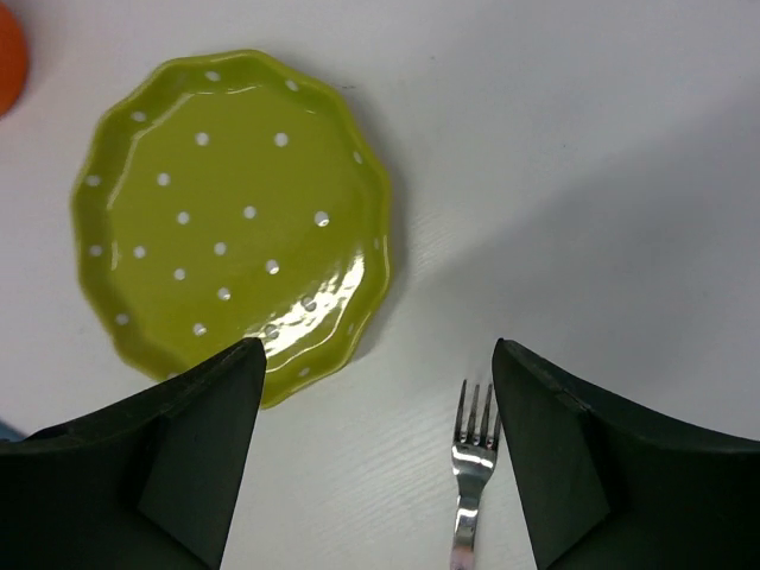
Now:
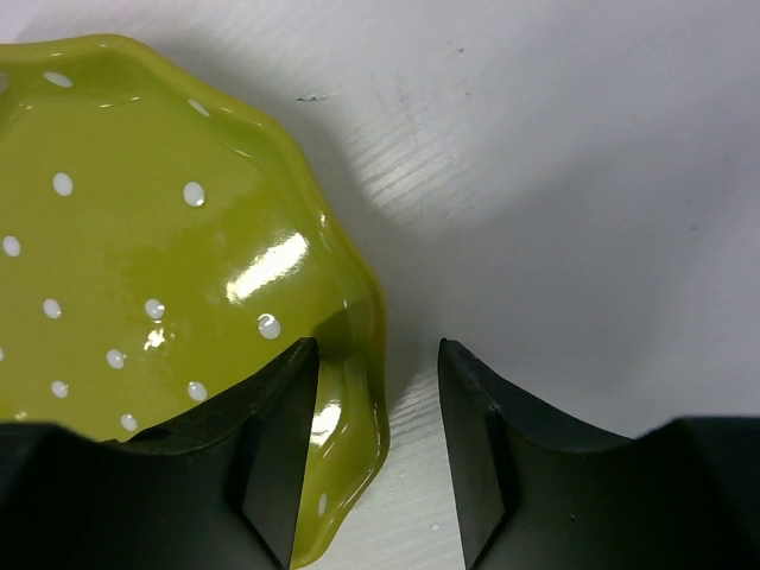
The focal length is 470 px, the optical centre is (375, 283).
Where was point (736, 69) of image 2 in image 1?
[576, 69]
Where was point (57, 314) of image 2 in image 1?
[186, 221]
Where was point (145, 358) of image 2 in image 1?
[240, 247]
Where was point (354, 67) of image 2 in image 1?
[375, 70]
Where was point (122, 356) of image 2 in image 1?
[225, 247]
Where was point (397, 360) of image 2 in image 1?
[395, 243]
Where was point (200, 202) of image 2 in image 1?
[284, 143]
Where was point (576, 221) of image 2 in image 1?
[499, 152]
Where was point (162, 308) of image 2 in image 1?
[254, 212]
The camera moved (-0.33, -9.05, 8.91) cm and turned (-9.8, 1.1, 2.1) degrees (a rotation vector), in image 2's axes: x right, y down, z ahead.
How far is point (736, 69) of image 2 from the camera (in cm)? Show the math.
Same point in image 1: (576, 69)
Lens distortion: small
With the camera's turn undone = (576, 69) rotated by (9.8, -1.1, -2.1) degrees = (575, -43)
Disparity in x = 575 − 736 = -161 px
Pixels from centre = 575 − 375 = 200 px
Depth = (focal length × move right − pixels from centre × move ahead) ÷ disparity = (470 × (-0.33) − 200 × 8.91) ÷ (-161) = (-155.1 − 1782) ÷ (-161) = -1937.1 ÷ (-161) = 12.0 cm
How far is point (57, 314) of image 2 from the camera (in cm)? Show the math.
Same point in image 1: (186, 221)
Lens distortion: small
With the camera's turn undone = (186, 221) rotated by (9.8, -1.1, -2.1) degrees = (164, 143)
Disparity in y = 143 − 314 = -171 px
Pixels from centre = 143 − 283 = -140 px
Depth = (focal length × move down − pixels from centre × move ahead) ÷ disparity = (470 × (-9.05) − (-140) × 8.91) ÷ (-171) = (-4253.5 − (-1247.4)) ÷ (-171) = -3006.1 ÷ (-171) = 17.6 cm
